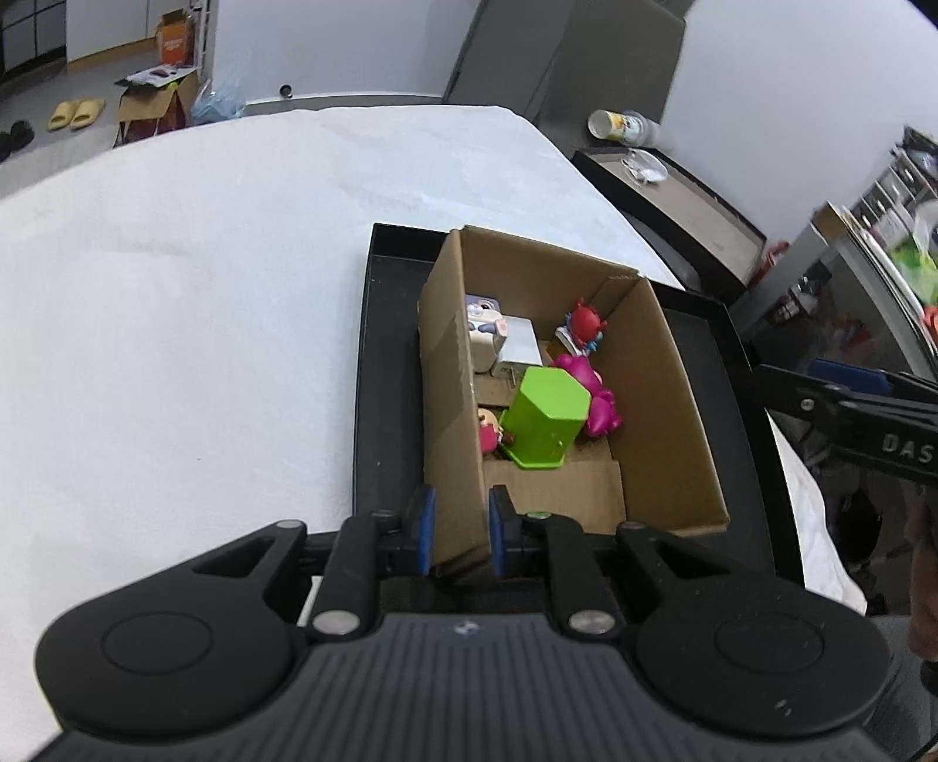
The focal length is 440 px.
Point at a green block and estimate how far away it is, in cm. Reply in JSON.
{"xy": [549, 411], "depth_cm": 26.4}
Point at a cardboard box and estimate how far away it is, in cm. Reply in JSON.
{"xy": [652, 472], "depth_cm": 27.8}
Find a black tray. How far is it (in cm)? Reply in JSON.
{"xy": [760, 538], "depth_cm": 35.3}
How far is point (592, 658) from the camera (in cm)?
5.1
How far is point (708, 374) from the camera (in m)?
0.436
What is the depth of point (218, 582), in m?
0.063
